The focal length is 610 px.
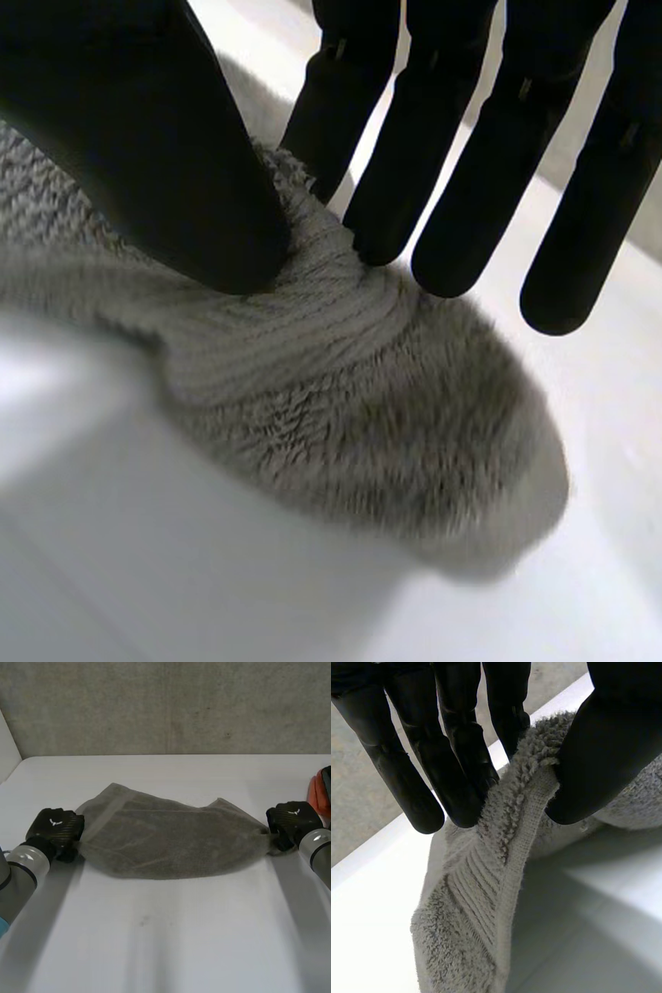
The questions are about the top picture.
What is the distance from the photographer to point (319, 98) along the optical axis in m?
0.13

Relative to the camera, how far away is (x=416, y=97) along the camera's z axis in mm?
128

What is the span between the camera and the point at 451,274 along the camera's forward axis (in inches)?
5.21

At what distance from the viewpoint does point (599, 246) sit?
117mm

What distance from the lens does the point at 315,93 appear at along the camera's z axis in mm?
131

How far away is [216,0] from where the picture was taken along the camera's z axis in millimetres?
530

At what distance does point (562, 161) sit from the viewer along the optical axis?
21.17 inches

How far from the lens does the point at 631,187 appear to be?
0.11m
